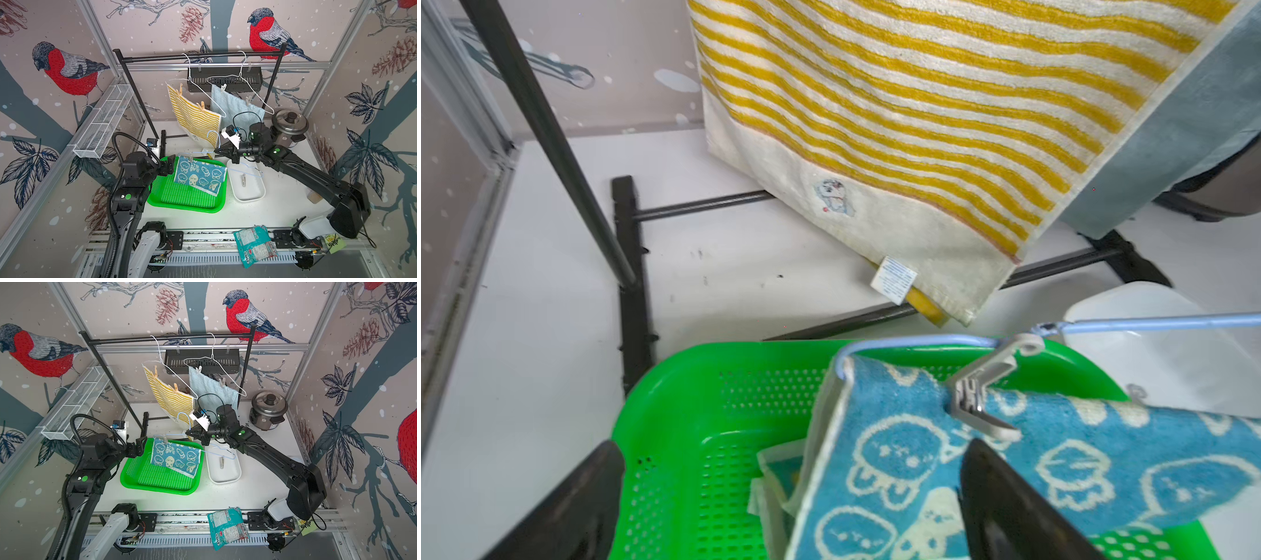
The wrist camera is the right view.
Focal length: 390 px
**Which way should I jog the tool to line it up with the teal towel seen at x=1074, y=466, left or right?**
The teal towel seen at x=1074, y=466 is positioned to the gripper's right.

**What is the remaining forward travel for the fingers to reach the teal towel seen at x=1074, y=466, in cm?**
Along the tool axis, the teal towel seen at x=1074, y=466 sits beyond the tool tip by 6.2 cm.

